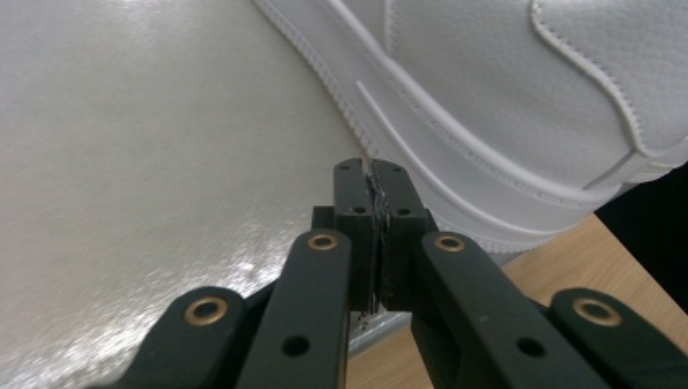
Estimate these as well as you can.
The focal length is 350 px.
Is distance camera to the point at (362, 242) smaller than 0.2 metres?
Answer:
yes
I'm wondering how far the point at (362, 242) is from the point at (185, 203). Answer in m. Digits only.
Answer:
0.269
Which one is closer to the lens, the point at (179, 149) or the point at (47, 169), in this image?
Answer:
point at (47, 169)
